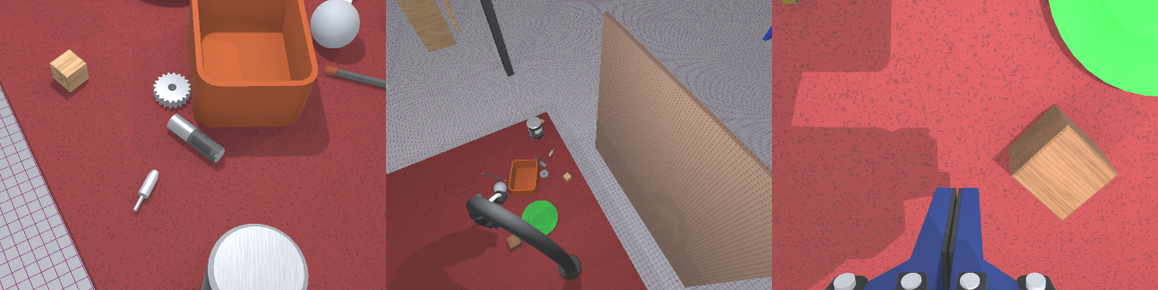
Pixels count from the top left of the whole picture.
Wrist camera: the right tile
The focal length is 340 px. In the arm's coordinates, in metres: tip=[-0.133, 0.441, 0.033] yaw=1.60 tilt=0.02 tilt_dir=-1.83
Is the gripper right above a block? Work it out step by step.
Block: at (1059, 163)
Going straight down, the gripper lands at: (974, 112)
Gap right in the image ≈ 0.052 m
Gap up in the image ≈ -0.017 m
Image right, in the arm's axes = (cos(yaw), sin(yaw)) = (cos(1.60), sin(1.60)) = (-0.029, 1.000)
Image up, in the arm's axes = (-sin(yaw), cos(yaw)) = (-1.000, -0.029)
Move = gap right * image right + gap up * image up = 0.052 * (-0.029, 1.000) + (-0.017) * (-1.000, -0.029) = (0.015, 0.052) m
Goal = tip + move = (-0.133, 0.441) + (0.015, 0.052) = (-0.118, 0.493) m
Distance to move = sqrt(0.015^2 + 0.052^2) = 0.054 m
Lined up (within 0.02 m)? 0.054 >= 0.02, so no
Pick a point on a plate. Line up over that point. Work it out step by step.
Plate: at (1137, 20)
Going straight down, the gripper lands at: (974, 112)
Gap right in the image ≈ 0.102 m
Gap up in the image ≈ 0.063 m
Image right, in the arm's axes = (cos(yaw), sin(yaw)) = (cos(1.60), sin(1.60)) = (-0.029, 1.000)
Image up, in the arm's axes = (-sin(yaw), cos(yaw)) = (-1.000, -0.029)
Move = gap right * image right + gap up * image up = 0.102 * (-0.029, 1.000) + 0.063 * (-1.000, -0.029) = (-0.066, 0.100) m
Goal = tip + move = (-0.133, 0.441) + (-0.066, 0.100) = (-0.199, 0.541) m
Distance to move = sqrt((-0.066)^2 + 0.100^2) = 0.120 m
Lined up before the move (within 0.02 m)? 0.120 >= 0.02, so no
